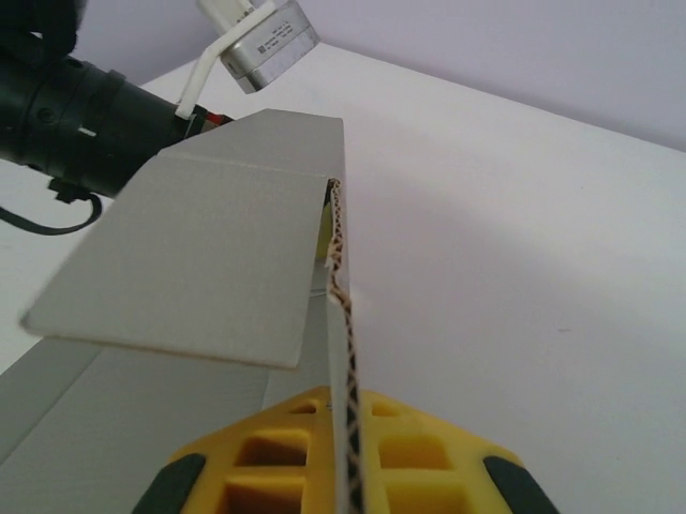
(1) I want the one farther from the camera, point <656, 479> or point <181, 134>.
Solution: Point <656, 479>.
(2) Tell me the distance between the camera and point <659, 358>.
Solution: 0.281 m.
(3) distance from camera to point <554, 418>?
Solution: 0.262 m.
(4) Distance of point <540, 305> from the lens?
Solution: 0.317 m.
(5) Determine whether point <643, 308> is located at a distance greater than 0.1 m from the camera. True or false?
Solution: True.
(6) Depth reading at point <381, 23>?
Solution: 0.579 m.
